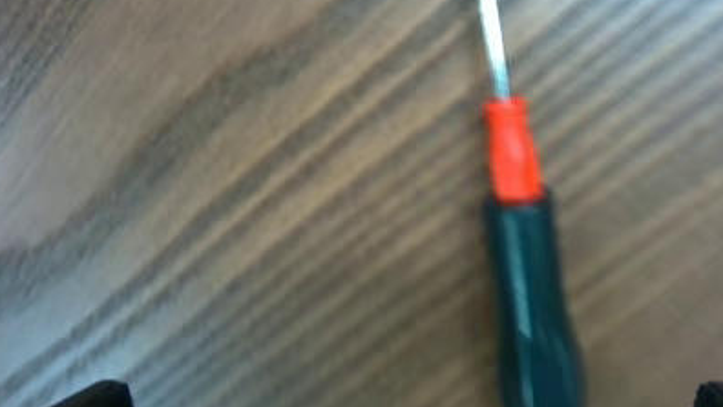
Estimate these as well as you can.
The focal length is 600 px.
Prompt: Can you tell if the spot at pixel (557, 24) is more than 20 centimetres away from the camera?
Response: No

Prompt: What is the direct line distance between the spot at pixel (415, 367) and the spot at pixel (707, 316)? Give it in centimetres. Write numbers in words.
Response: Nine centimetres

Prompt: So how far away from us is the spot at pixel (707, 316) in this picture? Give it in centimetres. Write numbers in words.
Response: Sixteen centimetres

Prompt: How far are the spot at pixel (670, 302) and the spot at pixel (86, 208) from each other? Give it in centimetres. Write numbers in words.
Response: Sixteen centimetres

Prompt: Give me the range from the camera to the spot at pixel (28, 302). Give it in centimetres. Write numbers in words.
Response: Sixteen centimetres

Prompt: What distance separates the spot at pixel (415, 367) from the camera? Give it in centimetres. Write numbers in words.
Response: Seventeen centimetres

